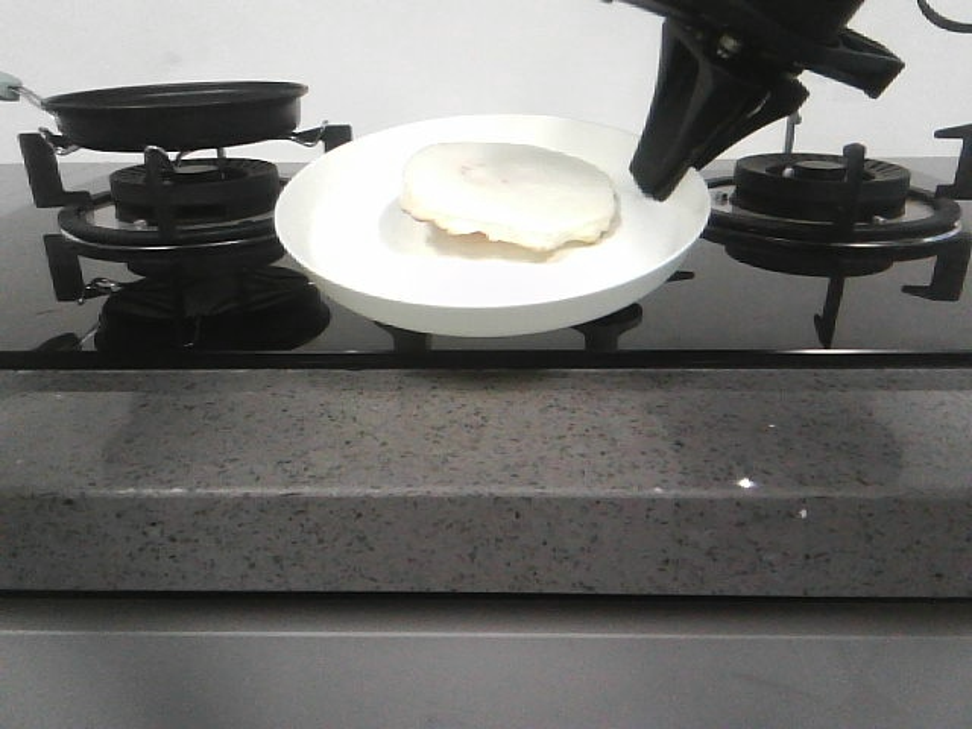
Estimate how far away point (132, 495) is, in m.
0.235
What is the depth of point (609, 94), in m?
0.758
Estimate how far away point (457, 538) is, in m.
0.238
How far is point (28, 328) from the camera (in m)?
0.872
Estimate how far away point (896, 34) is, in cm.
73.7
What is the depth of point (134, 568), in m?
0.244
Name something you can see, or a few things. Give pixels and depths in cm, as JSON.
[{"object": "black pan with green handle", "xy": [151, 116], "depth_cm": 42.9}, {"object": "fried egg", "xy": [538, 187], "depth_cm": 53.6}, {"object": "black glass gas cooktop", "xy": [825, 257], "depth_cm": 44.0}, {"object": "white round plate", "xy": [491, 225], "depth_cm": 29.7}]
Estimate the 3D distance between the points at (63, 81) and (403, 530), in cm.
75.2
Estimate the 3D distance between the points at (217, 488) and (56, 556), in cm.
6.1
